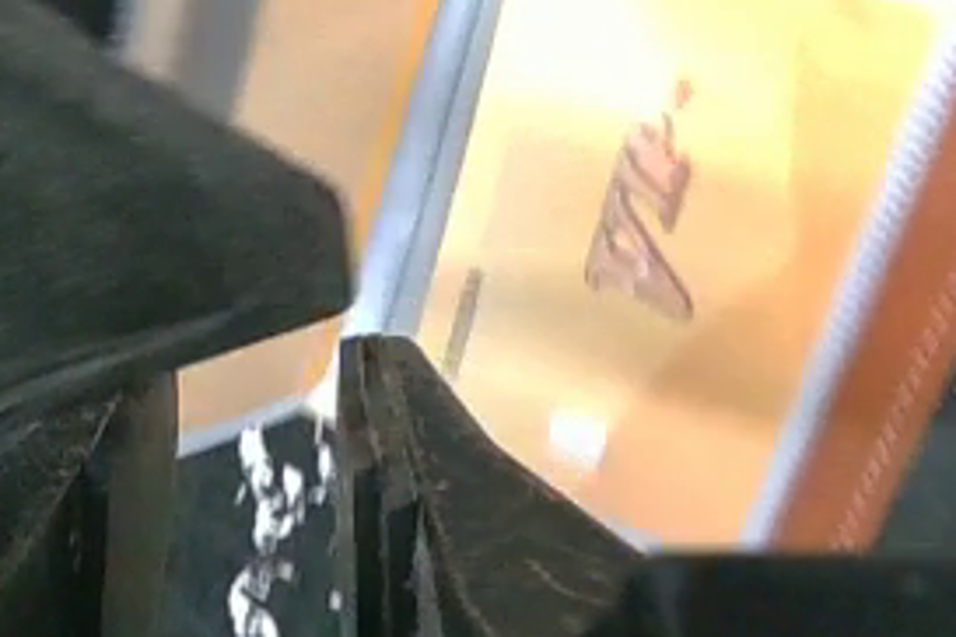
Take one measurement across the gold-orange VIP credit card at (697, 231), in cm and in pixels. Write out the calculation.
Physical size ≈ 5.6 cm
Opposite edges: (461, 163), (852, 276)
Size in the image = √((852 − 461)² + (276 − 163)²) = 407 px
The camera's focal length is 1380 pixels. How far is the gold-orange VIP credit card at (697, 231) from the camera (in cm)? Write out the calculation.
Distance = focal length × physical size / size in the image = 1380 × 5.6 / 407 = 19.0 cm
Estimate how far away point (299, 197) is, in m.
0.121
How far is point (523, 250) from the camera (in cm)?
19.9
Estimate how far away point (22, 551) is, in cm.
8.5
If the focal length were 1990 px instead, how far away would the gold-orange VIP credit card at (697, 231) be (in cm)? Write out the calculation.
Distance = focal length × physical size / size in the image = 1990 × 5.6 / 407 = 27.4 cm
